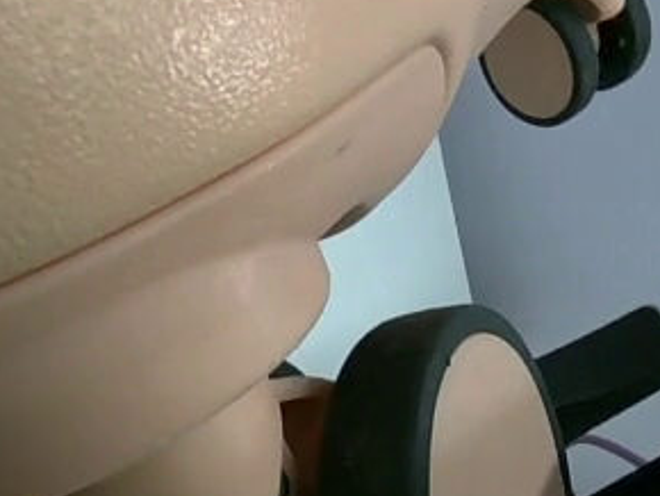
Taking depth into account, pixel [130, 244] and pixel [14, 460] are 2 cm apart.
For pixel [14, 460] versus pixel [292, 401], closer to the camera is pixel [14, 460].
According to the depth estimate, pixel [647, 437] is 77 cm from the camera.
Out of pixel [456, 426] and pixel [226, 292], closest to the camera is pixel [226, 292].
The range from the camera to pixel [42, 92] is 6 cm.
